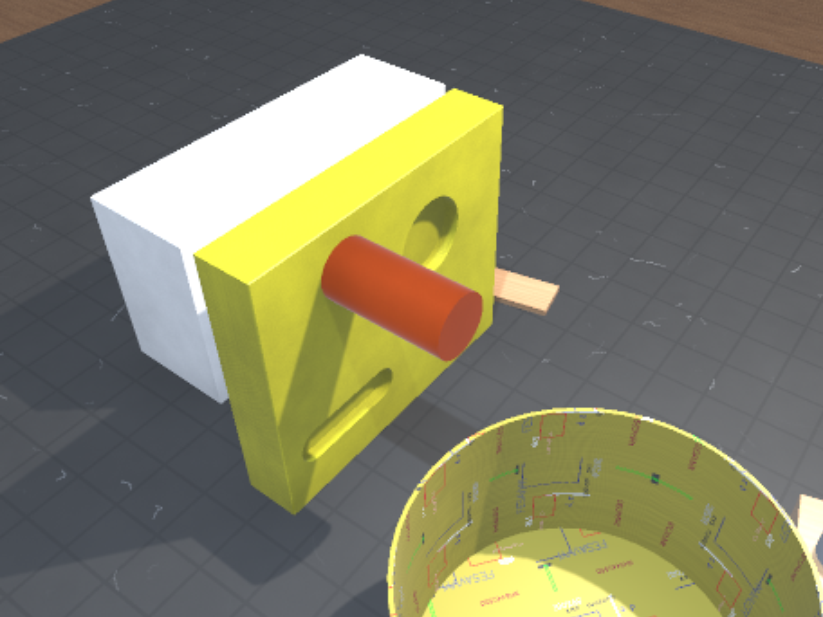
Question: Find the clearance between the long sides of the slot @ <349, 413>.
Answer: approximately 0.02 meters

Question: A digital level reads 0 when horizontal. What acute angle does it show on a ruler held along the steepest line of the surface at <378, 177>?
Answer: approximately 0 degrees

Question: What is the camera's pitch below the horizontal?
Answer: approximately 42 degrees

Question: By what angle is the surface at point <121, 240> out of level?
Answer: approximately 90 degrees

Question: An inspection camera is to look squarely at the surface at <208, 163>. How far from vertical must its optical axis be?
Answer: approximately 0 degrees

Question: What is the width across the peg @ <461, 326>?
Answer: approximately 0.03 meters

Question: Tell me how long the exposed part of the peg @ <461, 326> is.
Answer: approximately 0.06 meters

